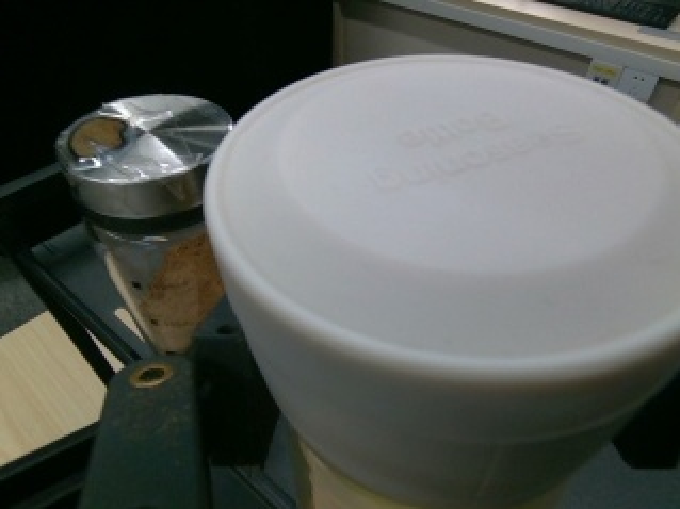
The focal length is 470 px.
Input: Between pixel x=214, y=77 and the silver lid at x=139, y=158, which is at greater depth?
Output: pixel x=214, y=77
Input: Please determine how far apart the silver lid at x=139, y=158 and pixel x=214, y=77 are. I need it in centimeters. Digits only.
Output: 140.9
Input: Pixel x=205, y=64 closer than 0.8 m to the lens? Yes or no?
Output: No.
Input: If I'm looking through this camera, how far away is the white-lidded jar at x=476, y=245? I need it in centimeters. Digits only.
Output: 5.5
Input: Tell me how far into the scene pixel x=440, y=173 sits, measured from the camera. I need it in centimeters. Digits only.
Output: 6.4
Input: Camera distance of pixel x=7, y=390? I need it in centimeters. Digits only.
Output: 52.9
